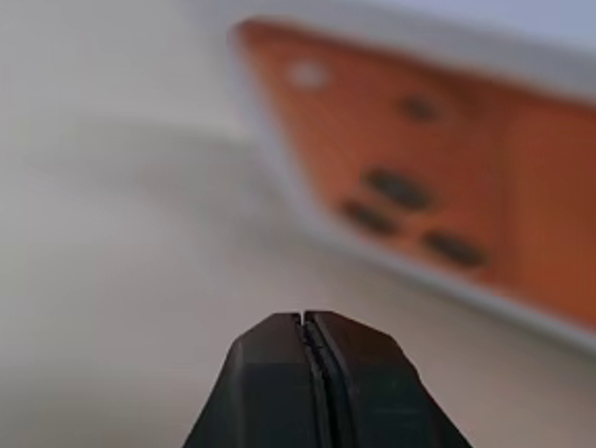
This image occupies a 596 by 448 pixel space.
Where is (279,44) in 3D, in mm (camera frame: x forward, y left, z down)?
(139, 3, -30)

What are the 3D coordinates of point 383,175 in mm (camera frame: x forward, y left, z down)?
(153, -15, -9)

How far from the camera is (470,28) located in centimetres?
11.1

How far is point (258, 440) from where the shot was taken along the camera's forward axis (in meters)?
0.07

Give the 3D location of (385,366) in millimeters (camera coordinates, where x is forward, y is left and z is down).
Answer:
(76, -8, 13)

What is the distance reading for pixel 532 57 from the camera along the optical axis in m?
0.11

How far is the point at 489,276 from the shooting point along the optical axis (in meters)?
0.16

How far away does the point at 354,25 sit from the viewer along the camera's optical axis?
0.12 m

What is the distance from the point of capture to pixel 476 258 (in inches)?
6.18

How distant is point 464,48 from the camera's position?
115mm

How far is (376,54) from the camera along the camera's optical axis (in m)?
0.13

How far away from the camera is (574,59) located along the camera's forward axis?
106 mm
